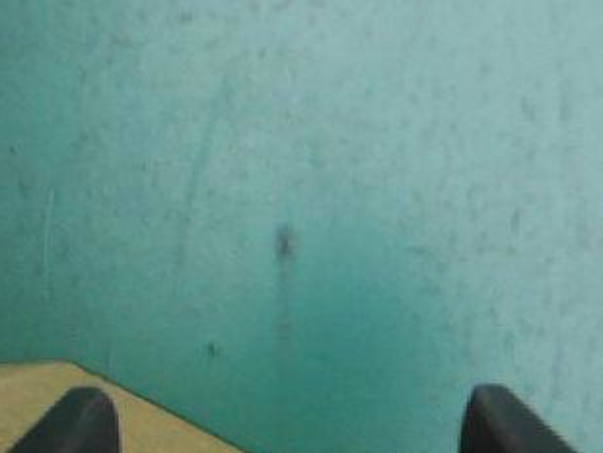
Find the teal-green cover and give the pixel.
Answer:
(428, 74)

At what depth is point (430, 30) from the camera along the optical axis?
0.936 ft

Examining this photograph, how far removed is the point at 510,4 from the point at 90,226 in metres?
0.141

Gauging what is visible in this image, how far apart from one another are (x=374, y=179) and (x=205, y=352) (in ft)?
0.236

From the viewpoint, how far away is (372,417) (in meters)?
0.282

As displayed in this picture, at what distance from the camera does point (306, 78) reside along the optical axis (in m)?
0.287

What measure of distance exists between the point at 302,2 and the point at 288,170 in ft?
0.167

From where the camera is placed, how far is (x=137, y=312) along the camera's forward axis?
287 mm

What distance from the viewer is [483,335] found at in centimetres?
28.2

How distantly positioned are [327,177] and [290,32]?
0.150 feet

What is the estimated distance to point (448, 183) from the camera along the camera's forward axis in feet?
0.930

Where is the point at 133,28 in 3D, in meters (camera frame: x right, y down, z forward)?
(-0.051, -0.061, 0.291)

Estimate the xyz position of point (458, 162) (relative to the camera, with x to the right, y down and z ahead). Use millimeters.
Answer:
(46, -19, 283)

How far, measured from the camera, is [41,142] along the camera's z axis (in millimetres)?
291

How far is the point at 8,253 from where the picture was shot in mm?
290
